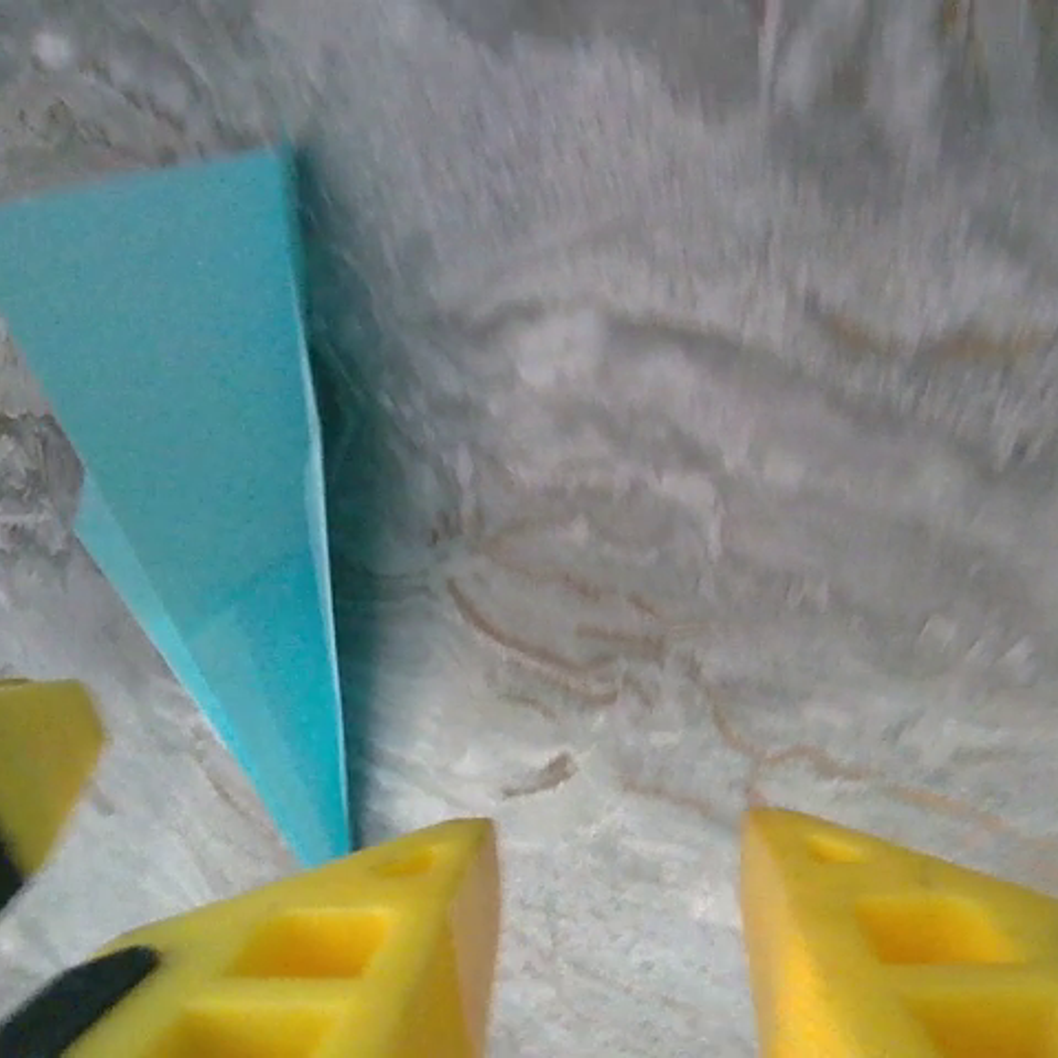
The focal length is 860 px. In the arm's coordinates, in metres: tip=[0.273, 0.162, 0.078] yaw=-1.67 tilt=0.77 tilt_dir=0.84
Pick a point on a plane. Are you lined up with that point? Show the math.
Plane: at (210, 444)
Where the gripper would land if lowered straight down: (859, 730)
Error right in the picture ~ -0.150 m
Error up in the picture ~ 0.056 m
Picture right, in the arm's axes = (cos(yaw), sin(yaw)) = (cos(-1.67), sin(-1.67)) = (-0.099, -0.995)
Picture up, in the arm's axes = (-sin(yaw), cos(yaw)) = (0.995, -0.099)
Move = error right * picture right + error up * picture up = -0.150 * (-0.099, -0.995) + 0.056 * (0.995, -0.099) = (0.071, 0.144) m
Goal = tip + move = (0.273, 0.162) + (0.071, 0.144) = (0.344, 0.306) m
Length of the move = sqrt(0.071**2 + 0.144**2) = 0.161 m
Lined up (within 0.02 m)? 0.161 >= 0.02, so no
